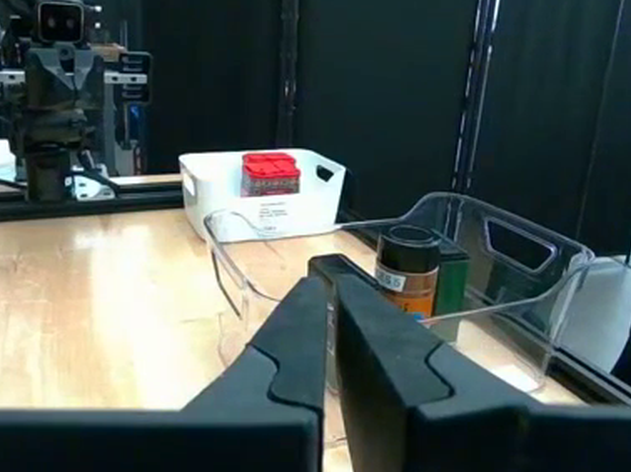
1. Would a 3 inches slot accommodate the black cap at (409, 252) widthwise? (yes/no)
Yes.
2. What's the range from the camera to the black cap at (409, 252)? Use inches.
14.6 inches.
